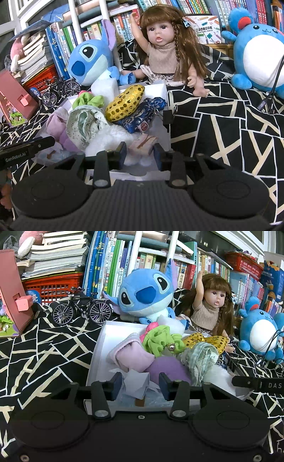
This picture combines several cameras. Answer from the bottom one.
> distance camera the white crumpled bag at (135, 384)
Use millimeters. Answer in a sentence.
The camera is separated from the white crumpled bag at (135, 384) by 154 millimeters.
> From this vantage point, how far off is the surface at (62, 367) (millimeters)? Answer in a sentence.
The camera sees the surface at (62, 367) at a depth of 197 millimeters.
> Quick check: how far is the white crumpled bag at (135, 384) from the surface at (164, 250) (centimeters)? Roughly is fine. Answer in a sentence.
The straight-line distance between the white crumpled bag at (135, 384) and the surface at (164, 250) is 41 centimeters.
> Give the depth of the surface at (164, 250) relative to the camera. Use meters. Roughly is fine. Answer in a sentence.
The estimated depth of the surface at (164, 250) from the camera is 0.35 meters.
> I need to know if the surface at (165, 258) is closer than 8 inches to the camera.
No
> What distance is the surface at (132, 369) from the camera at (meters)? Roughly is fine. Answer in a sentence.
The distance from the camera to the surface at (132, 369) is 0.18 meters.
